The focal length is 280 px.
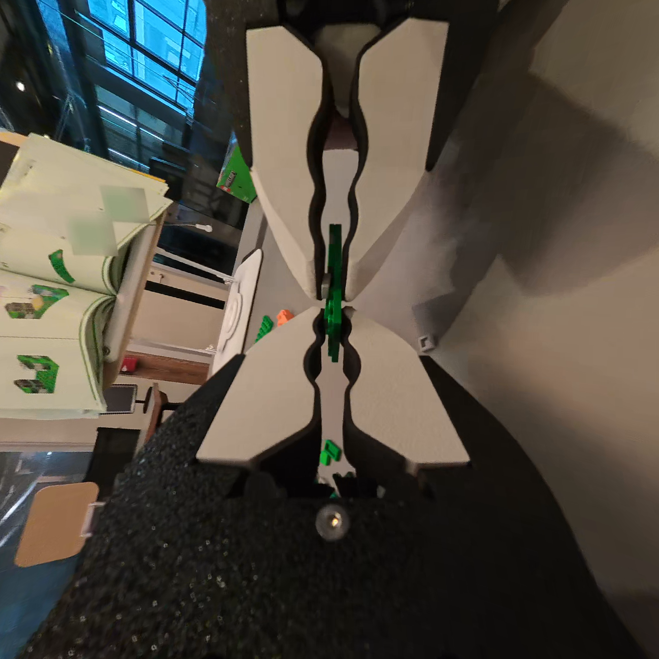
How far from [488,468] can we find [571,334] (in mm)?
68

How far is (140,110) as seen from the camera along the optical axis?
4227 mm

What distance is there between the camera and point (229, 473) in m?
0.061

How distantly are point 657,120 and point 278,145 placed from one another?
0.420 ft

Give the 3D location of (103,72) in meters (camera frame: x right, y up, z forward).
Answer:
(-3.195, 3.637, 3.915)

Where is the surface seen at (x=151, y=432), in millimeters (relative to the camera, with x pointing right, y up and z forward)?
(-932, -539, 1445)

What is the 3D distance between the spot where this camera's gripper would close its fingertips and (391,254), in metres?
0.074

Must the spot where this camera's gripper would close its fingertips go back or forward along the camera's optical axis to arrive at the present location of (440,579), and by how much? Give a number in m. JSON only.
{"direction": "back", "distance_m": 0.101}

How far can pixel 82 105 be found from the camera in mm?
3940

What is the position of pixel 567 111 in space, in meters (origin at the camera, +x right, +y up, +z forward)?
(0.100, 0.092, 0.116)

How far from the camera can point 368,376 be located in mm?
87

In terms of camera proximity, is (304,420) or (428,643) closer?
(428,643)

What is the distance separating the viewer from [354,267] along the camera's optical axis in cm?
10.7

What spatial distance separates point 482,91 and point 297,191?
0.140 meters

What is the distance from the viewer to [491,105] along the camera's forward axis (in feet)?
0.490

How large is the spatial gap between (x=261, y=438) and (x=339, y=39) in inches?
5.45

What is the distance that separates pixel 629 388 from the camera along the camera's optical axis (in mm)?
83

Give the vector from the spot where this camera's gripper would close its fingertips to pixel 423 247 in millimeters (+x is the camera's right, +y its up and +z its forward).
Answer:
(56, 40, 22)

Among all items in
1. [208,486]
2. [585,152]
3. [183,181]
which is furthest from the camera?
[183,181]

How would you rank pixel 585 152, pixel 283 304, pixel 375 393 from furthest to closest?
pixel 283 304, pixel 585 152, pixel 375 393

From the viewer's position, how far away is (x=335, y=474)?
0.591 ft

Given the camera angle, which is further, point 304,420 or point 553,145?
point 553,145

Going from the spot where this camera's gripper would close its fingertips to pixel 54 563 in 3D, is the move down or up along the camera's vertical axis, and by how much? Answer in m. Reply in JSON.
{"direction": "down", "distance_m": 2.531}

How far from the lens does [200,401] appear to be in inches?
3.05

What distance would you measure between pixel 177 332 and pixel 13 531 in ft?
8.189

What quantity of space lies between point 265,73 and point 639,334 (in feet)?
0.481

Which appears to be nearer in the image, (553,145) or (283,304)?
(553,145)
